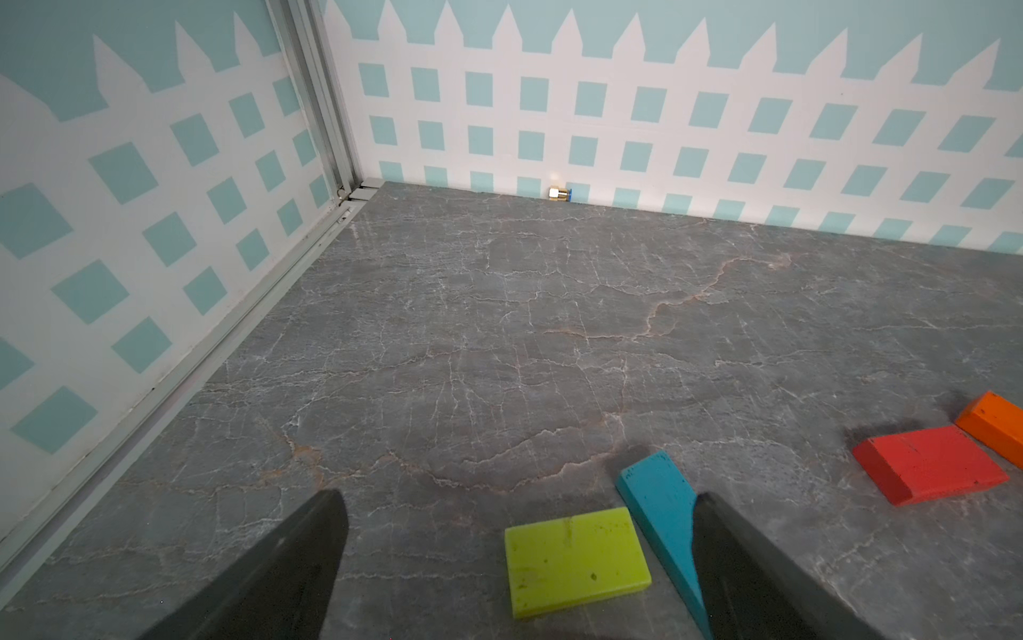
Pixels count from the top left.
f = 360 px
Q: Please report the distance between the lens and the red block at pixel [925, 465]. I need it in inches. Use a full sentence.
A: The red block at pixel [925, 465] sits 7.6 in from the camera.
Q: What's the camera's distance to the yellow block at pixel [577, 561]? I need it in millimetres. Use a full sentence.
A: Along the camera's viewing axis, the yellow block at pixel [577, 561] is 155 mm out.
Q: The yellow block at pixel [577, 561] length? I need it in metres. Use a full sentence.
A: Measured along its longest side, the yellow block at pixel [577, 561] is about 0.059 m.
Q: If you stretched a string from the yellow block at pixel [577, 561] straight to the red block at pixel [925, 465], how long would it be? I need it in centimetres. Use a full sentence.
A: The distance separating the yellow block at pixel [577, 561] and the red block at pixel [925, 465] is roughly 19.9 cm.
